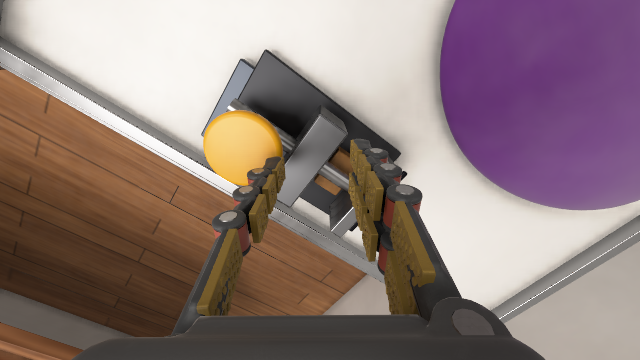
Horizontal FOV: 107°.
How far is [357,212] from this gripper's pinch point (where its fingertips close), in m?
0.037

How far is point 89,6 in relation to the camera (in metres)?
0.212

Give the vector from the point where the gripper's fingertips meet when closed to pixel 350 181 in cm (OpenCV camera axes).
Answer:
(2.5, 0.2, 1.2)

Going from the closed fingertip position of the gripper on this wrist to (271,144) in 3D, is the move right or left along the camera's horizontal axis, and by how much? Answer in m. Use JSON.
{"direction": "left", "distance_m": 0.034}

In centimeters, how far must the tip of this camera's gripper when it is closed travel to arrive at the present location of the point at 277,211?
13.1

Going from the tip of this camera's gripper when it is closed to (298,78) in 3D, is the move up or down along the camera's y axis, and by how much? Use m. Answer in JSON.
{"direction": "up", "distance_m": 0.094}

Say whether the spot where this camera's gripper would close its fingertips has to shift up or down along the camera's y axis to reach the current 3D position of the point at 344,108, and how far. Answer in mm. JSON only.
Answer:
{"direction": "up", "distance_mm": 72}

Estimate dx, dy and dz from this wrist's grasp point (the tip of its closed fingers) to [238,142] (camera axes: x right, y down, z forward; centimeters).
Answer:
(-5.8, -2.7, 1.0)

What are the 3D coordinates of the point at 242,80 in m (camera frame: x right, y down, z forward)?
(-0.074, -0.095, 0.229)

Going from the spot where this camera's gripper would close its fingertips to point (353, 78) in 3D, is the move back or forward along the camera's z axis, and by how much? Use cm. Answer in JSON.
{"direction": "forward", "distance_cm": 6.8}

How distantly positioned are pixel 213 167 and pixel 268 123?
5.6cm

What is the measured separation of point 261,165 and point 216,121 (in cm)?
4.4

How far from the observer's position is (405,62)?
23.1 cm

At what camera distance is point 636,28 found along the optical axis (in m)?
0.190

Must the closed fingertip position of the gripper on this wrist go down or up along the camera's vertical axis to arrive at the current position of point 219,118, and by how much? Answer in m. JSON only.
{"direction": "up", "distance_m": 0.043}

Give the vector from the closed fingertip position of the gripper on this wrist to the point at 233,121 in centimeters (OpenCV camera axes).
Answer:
(-5.9, -4.1, 0.3)

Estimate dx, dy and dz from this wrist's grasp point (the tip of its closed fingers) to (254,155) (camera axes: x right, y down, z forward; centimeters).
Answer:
(-4.7, -1.8, 1.4)

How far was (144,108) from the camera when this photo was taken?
25.0 cm

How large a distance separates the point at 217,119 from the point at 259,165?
4.4 cm

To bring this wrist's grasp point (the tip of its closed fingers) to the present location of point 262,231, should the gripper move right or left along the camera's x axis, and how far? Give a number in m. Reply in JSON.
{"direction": "left", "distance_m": 0.028}
